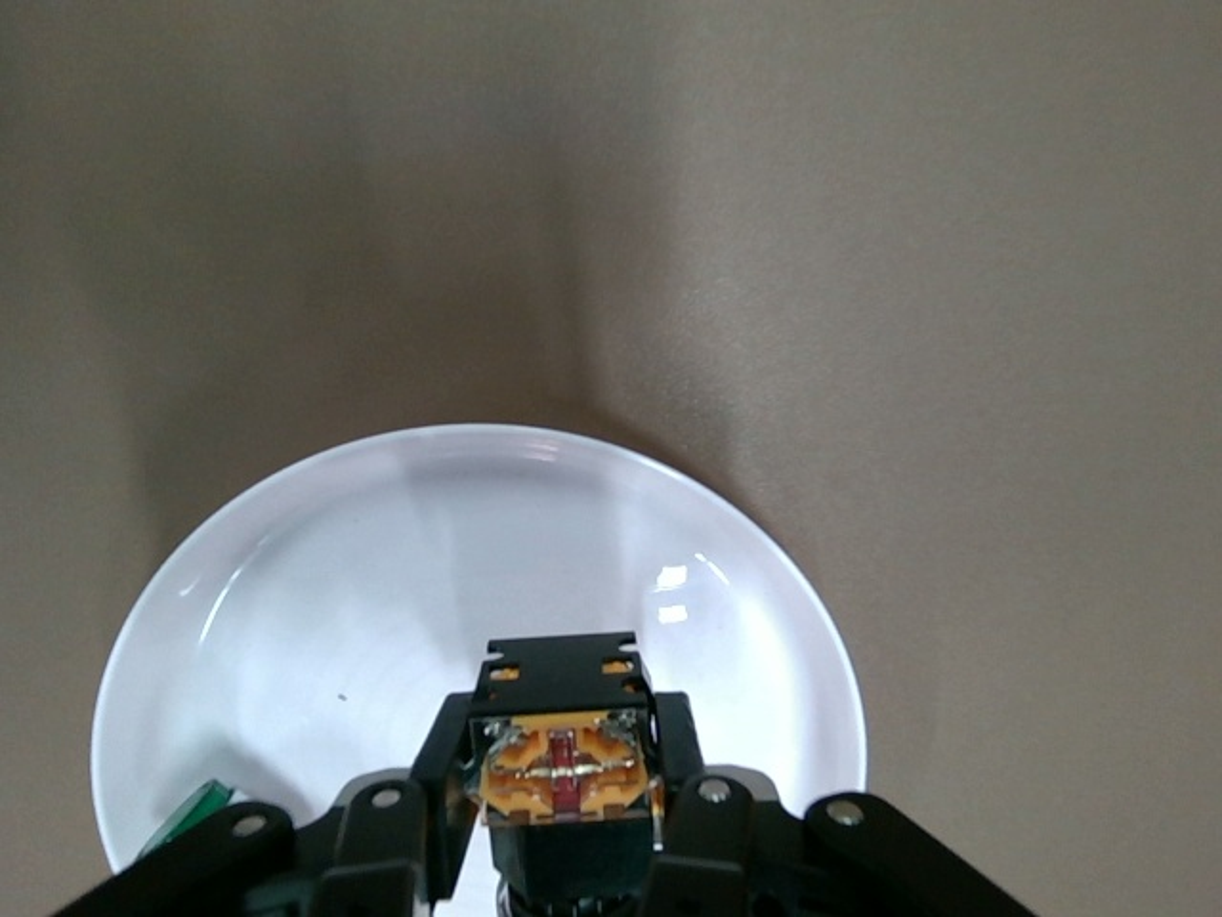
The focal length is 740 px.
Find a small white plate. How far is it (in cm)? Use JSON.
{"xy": [291, 654], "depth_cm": 18.2}
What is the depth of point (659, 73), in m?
0.160
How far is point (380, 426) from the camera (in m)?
0.175
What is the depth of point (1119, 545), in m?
0.191
